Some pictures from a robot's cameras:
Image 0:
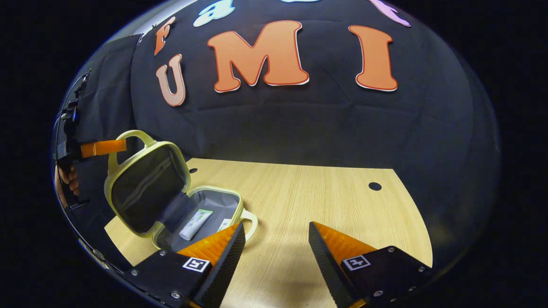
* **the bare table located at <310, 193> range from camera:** 46.8 centimetres
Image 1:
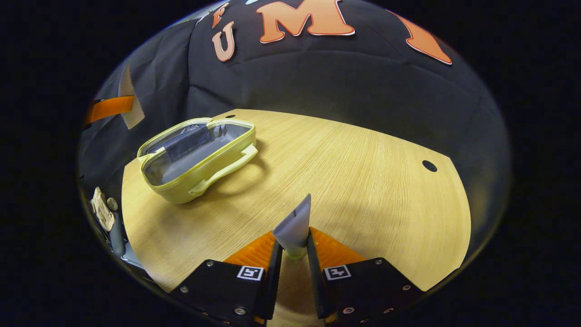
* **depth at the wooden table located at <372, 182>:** 24.6 centimetres
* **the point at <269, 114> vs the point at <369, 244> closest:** the point at <369, 244>
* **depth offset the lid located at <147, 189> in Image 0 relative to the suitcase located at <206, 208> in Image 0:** -14.6 centimetres
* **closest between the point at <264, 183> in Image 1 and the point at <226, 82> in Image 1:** the point at <264, 183> in Image 1
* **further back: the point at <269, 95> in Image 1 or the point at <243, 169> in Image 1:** the point at <269, 95> in Image 1
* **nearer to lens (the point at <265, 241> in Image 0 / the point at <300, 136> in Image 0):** the point at <265, 241> in Image 0
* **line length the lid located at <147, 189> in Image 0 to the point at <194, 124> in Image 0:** 46.4 centimetres
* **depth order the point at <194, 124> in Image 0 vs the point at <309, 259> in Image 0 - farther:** the point at <194, 124> in Image 0
